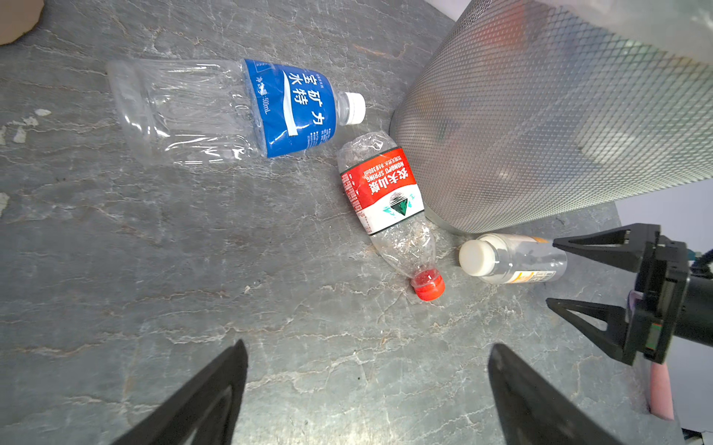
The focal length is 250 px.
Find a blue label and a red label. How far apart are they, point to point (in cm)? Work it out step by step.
Blue label: at (293, 91), depth ≈ 22.1 cm
Red label: at (382, 173), depth ≈ 24.4 cm
Difference in the image plane ≈ 10.3 cm
Depth difference = 24.4 - 22.1 = 2.3 cm
Total distance = sqrt(difference in the image plane^2 + depth difference^2) = sqrt(10.3^2 + 2.3^2) = 10.6 cm
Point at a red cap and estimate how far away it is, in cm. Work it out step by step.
Location: (429, 286)
Edges: (415, 292), (442, 278)
Size in the image = sqrt((442 - 415)^2 + (292 - 278)^2) = 30 px
Physical size ≈ 3.1 cm
Depth = focal length * physical size / size in the image = 250 * 3.1 / 30 = 25.8 cm
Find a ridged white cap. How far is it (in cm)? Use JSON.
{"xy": [476, 257], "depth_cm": 29.0}
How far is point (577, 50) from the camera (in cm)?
14.9
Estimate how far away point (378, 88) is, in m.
0.349
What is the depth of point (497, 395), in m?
0.088
